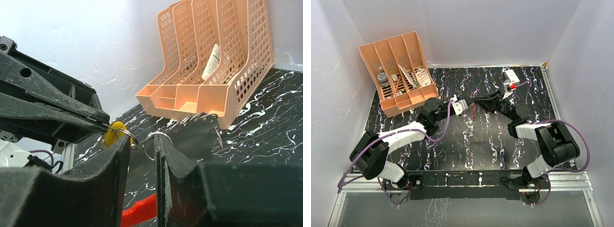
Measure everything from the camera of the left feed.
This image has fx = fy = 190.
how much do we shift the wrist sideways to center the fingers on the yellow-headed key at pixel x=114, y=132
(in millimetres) From here, 20 mm left.
